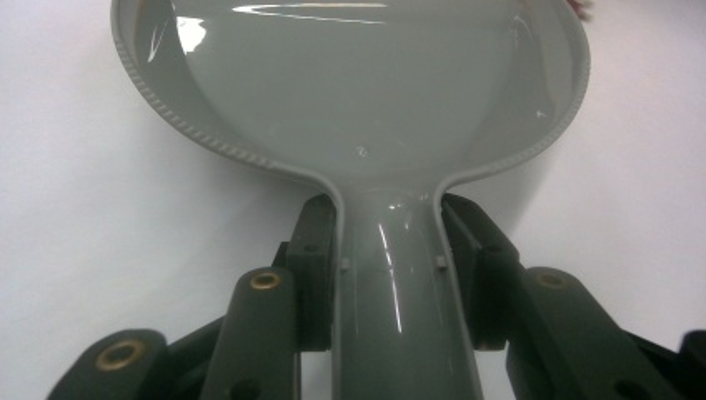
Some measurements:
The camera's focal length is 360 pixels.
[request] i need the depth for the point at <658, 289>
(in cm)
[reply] 18 cm from the camera.
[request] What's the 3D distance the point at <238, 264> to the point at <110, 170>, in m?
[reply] Roughly 0.08 m.
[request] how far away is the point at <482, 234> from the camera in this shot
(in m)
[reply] Approximately 0.08 m.
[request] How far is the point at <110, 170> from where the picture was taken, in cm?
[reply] About 16 cm.
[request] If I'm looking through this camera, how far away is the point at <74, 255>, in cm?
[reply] I'd estimate 15 cm.
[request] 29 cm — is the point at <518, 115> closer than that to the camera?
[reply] Yes
